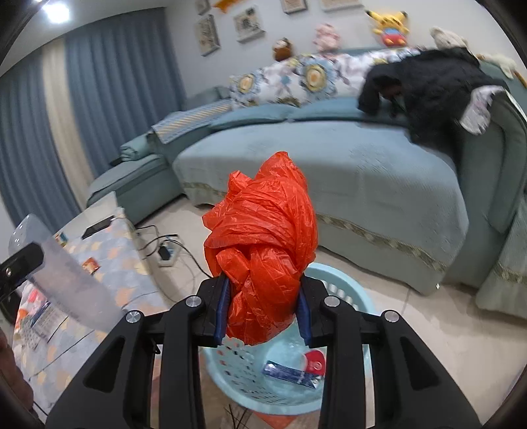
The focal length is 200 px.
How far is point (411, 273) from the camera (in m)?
0.51
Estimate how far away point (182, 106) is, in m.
2.24
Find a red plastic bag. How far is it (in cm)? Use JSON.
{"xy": [262, 240], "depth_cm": 9.3}
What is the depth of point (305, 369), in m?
0.36
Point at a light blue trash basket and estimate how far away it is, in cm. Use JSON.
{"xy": [235, 365], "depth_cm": 28.3}
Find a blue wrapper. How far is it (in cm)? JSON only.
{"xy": [273, 370], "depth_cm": 36.6}
